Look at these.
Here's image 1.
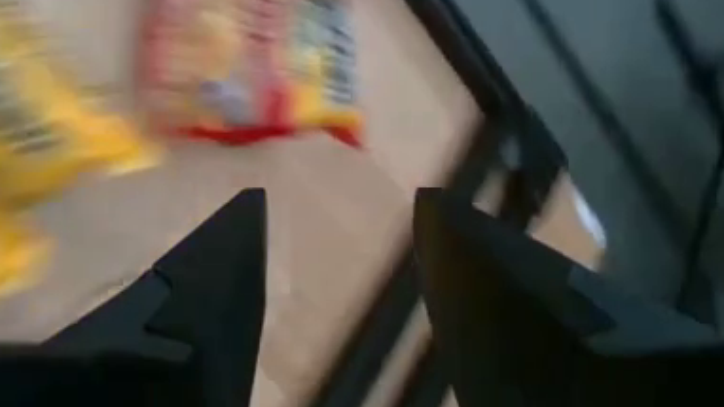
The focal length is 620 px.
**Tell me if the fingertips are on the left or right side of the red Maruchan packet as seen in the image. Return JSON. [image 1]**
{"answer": "right"}

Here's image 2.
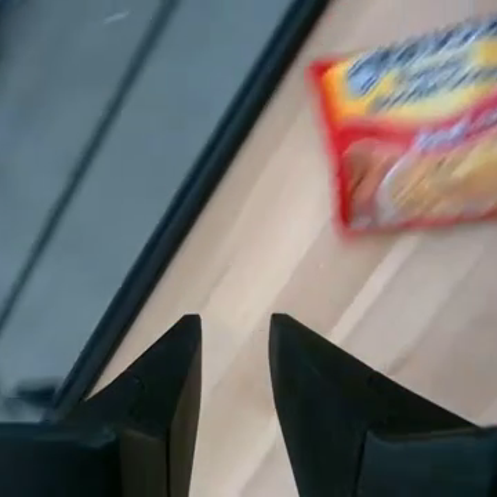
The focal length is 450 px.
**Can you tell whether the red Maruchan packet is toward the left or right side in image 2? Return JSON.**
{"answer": "right"}

